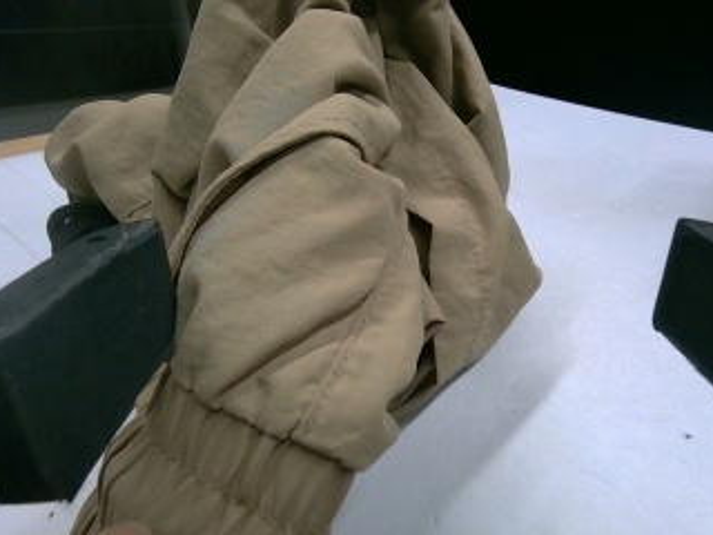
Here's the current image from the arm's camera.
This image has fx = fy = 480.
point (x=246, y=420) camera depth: 89 millimeters
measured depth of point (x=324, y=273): 94 millimeters
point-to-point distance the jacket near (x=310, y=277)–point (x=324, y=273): 3 millimeters
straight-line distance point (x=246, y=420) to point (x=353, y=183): 50 millimeters
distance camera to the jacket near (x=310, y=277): 94 millimeters
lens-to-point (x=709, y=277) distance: 69 millimeters
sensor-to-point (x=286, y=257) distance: 93 millimeters
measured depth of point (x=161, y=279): 88 millimeters
